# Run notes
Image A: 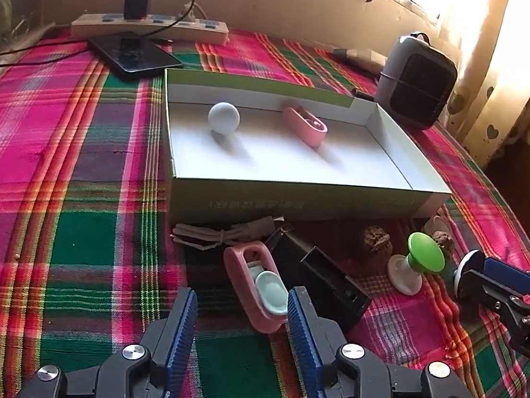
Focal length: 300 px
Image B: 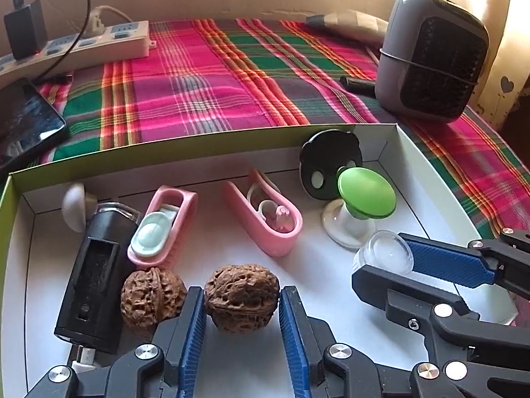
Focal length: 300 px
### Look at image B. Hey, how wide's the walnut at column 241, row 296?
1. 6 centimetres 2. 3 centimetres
2. 3 centimetres

